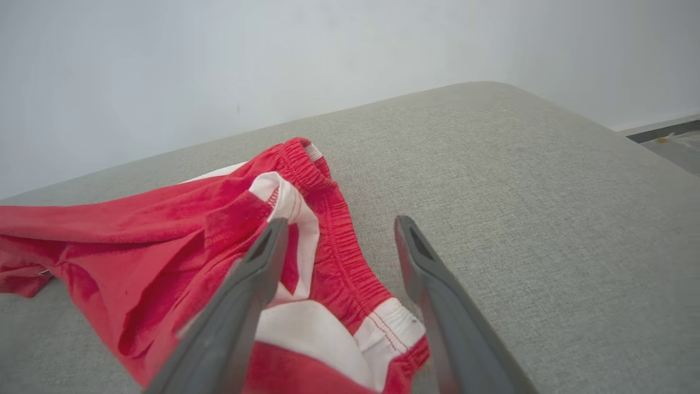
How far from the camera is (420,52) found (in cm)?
52.1

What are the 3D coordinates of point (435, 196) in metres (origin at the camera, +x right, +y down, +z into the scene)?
(0.067, -0.017, 0.214)

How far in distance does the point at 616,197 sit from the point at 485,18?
0.481 metres

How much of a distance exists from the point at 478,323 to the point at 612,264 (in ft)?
0.498

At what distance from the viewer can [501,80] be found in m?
0.567

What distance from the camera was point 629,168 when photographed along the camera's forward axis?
0.209 metres

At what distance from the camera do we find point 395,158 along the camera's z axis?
0.862 ft

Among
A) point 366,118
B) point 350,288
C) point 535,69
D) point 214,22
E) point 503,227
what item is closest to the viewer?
point 350,288

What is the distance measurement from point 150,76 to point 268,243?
1.962 feet

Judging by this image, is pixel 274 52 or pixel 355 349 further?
pixel 274 52

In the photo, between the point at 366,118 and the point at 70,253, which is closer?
the point at 70,253

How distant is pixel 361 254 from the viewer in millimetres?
167

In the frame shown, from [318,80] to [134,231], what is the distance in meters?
0.453

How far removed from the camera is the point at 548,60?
55.1 centimetres

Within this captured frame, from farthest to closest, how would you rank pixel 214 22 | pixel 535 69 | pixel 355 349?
pixel 535 69
pixel 214 22
pixel 355 349

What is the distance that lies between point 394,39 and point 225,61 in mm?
319

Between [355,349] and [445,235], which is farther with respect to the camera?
[445,235]

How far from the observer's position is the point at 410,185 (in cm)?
22.9

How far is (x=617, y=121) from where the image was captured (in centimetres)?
65.6

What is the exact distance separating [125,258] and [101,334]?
51 millimetres

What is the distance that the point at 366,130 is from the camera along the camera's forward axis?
0.320m

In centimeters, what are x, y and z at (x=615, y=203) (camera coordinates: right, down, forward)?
(18.9, -1.0, 18.4)

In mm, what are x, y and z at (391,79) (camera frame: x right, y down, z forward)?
(83, -283, 545)
